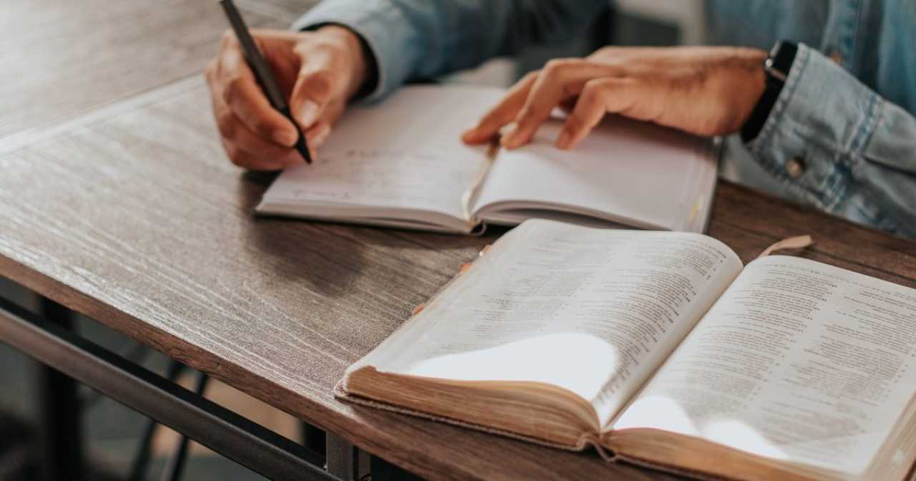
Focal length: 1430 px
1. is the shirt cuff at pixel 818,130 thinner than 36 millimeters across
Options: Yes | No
No
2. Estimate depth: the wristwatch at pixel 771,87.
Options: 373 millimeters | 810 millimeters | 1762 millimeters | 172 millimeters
810 millimeters
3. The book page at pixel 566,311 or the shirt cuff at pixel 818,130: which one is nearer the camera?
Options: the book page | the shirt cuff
the book page
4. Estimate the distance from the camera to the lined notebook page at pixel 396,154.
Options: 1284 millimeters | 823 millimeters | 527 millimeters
823 millimeters
